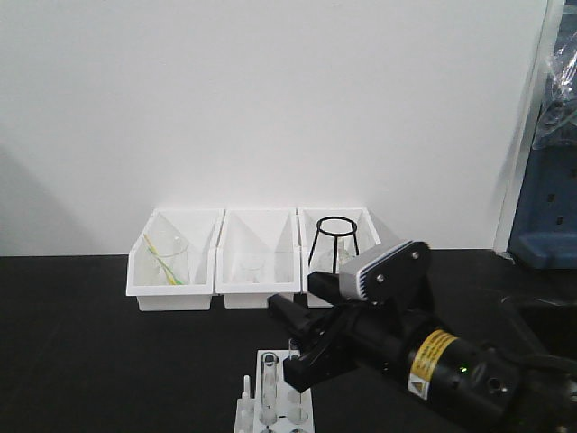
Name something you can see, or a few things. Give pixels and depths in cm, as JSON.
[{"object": "plastic bag of black pegs", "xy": [555, 124], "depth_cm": 83.0}, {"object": "small clear glass beaker", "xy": [251, 275], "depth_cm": 92.2}, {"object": "yellow green stirring rod", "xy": [173, 280], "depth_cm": 90.1}, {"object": "blue grey pegboard drying rack", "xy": [544, 234], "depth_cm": 99.5}]
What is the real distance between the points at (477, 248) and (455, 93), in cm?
37.3
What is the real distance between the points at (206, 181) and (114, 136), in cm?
20.8
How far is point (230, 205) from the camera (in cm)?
98.2
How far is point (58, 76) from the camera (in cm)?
85.9
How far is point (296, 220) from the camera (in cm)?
95.0
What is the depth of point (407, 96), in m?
0.901
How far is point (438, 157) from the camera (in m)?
0.954
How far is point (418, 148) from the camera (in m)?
0.944
